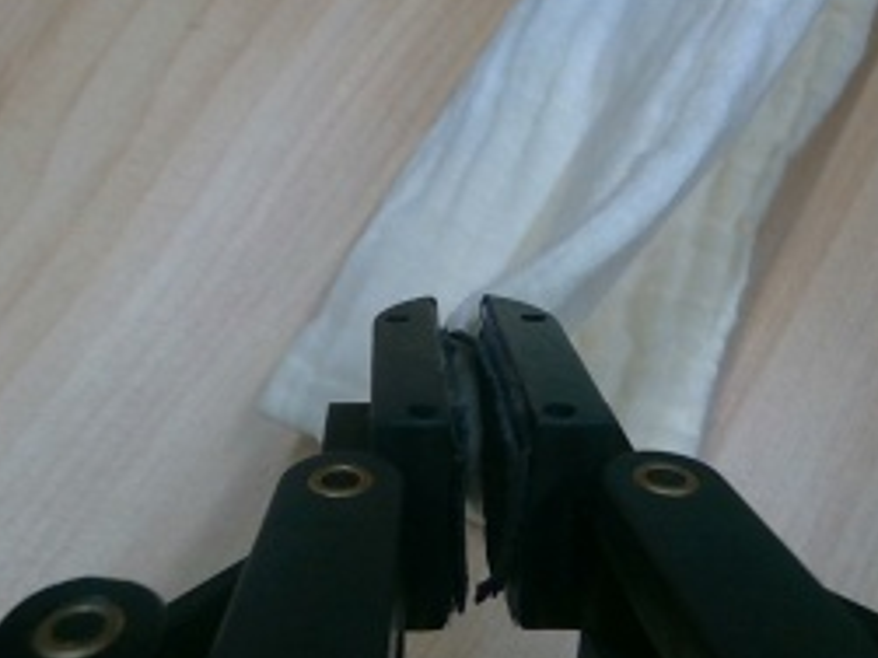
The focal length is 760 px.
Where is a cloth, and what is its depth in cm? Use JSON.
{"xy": [578, 201], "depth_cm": 16.5}
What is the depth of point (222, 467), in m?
0.15
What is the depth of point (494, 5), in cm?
18.5
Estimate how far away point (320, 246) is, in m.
0.16
